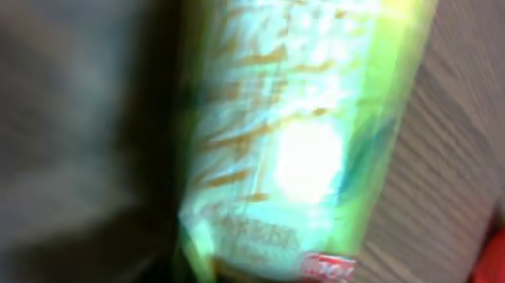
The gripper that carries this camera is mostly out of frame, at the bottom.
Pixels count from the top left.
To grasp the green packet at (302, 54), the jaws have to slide right.
